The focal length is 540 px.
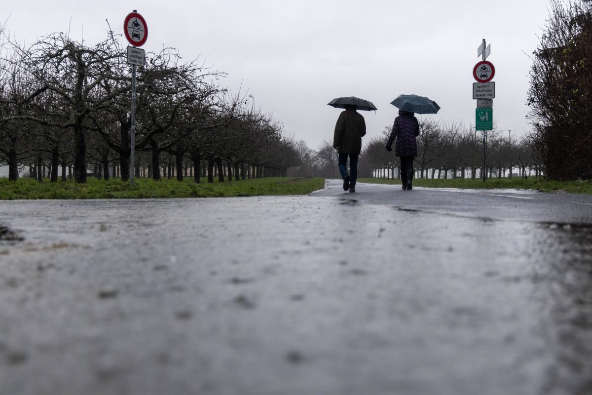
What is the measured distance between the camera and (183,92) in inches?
878

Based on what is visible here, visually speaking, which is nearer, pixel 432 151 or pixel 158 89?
pixel 158 89

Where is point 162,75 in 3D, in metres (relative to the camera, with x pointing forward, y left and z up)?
(20.03, 4.93, 4.51)

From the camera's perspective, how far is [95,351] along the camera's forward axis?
4.74ft

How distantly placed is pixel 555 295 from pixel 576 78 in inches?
556

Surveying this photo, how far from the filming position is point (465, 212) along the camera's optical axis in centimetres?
619

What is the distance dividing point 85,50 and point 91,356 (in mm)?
20975

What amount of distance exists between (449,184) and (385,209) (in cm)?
1366

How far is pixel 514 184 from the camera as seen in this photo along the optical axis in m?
16.7

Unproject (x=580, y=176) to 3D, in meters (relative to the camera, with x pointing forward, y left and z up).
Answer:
(16.16, -8.47, 0.62)

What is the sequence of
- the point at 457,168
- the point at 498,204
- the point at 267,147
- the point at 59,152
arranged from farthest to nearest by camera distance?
1. the point at 457,168
2. the point at 267,147
3. the point at 59,152
4. the point at 498,204

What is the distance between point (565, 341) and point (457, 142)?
7036cm

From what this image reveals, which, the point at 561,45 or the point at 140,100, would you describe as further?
the point at 140,100

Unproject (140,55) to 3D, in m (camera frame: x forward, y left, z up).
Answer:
(13.62, 3.91, 3.56)

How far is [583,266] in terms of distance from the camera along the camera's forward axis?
106 inches

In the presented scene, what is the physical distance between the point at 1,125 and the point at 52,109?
5.92m

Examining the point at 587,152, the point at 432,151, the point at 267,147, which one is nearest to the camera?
the point at 587,152

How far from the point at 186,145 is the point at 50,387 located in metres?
29.8

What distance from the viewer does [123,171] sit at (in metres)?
23.4

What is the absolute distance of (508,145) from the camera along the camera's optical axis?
73.4 meters

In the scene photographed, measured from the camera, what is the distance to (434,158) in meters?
65.8

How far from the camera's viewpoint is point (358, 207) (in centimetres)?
716

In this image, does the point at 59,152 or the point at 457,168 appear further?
the point at 457,168
